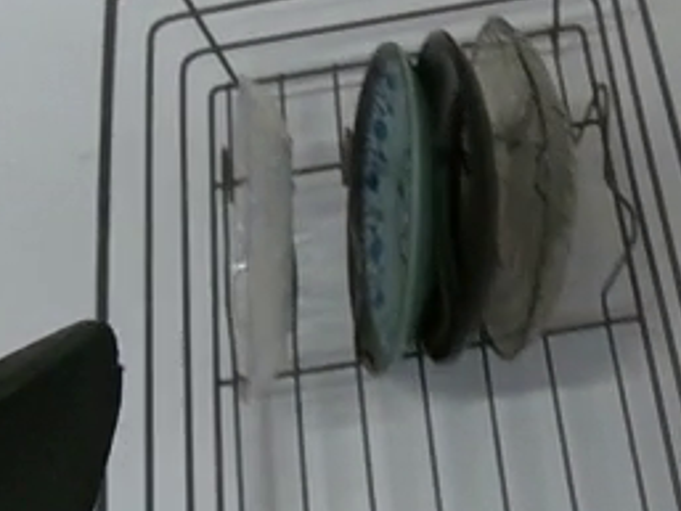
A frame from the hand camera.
lens-to-spot at pixel <374, 440> distance - 50.8cm
depth reading for the spot at pixel <446, 1> - 59.8cm
the spot at pixel <671, 361> camera distance - 48.7cm
depth at the spot at pixel <96, 64> - 63.5cm
estimated depth of the spot at pixel <356, 22> - 60.7cm
